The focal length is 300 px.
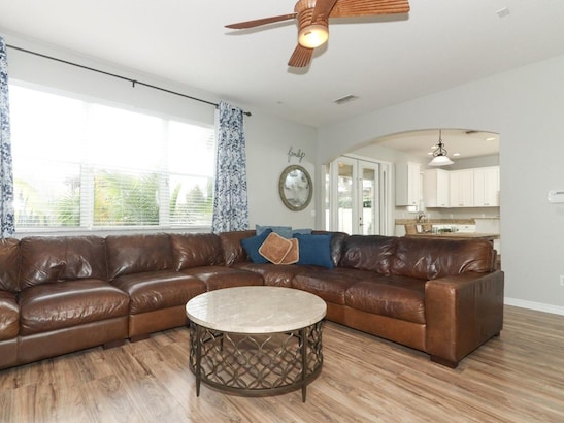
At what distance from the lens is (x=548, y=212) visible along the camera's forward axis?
3.80 meters

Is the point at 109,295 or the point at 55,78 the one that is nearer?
the point at 109,295

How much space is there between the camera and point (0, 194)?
108 inches

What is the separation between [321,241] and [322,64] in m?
2.15

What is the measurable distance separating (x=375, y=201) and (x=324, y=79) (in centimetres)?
419

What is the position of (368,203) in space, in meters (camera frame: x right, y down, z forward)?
(2.07, -0.19, 7.45)

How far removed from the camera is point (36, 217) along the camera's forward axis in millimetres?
3099

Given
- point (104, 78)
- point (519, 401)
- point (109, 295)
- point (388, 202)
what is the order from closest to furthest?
point (519, 401) → point (109, 295) → point (104, 78) → point (388, 202)

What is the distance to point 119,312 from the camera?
8.00ft

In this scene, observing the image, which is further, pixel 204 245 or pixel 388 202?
pixel 388 202

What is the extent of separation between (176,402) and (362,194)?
20.6ft

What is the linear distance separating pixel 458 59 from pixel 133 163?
13.5 feet

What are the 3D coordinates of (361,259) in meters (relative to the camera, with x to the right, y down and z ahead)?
(0.93, 0.57, 3.65)

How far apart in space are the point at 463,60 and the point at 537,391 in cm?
337

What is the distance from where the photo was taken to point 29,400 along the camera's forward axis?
1.70 metres

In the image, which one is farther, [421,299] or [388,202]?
[388,202]

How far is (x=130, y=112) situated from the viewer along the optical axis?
3803 millimetres

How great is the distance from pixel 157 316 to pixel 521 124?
4.74 meters

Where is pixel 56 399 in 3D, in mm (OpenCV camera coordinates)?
(-1349, 1124, 1727)

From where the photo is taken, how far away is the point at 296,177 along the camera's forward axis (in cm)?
583

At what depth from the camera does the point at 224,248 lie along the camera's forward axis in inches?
158

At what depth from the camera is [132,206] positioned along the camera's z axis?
3.81m

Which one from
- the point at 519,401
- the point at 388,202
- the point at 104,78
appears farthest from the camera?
the point at 388,202
